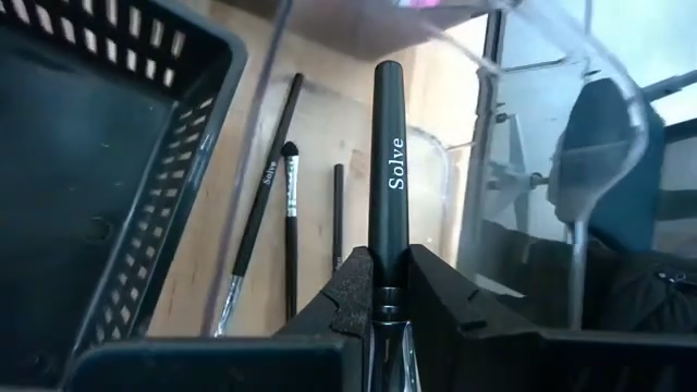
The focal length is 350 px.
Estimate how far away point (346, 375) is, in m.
0.040
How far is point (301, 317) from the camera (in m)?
0.064
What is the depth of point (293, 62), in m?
0.190
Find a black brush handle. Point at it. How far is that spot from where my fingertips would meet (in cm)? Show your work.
Where the fingertips would meet: pixel (384, 261), depth ~ 11.0 cm
Black brush handle: pixel (253, 227), depth ~ 17.6 cm
Ahead = object depth - fingertip depth = 17.6 - 11.0 = 6.6 cm
Right of the fingertips ~ -5.9 cm
Down from the fingertips ~ -0.5 cm
Total distance = sqrt(ahead**2 + right**2 + down**2) = sqrt(6.6**2 + (-5.9)**2 + (-0.5)**2) = 8.9 cm
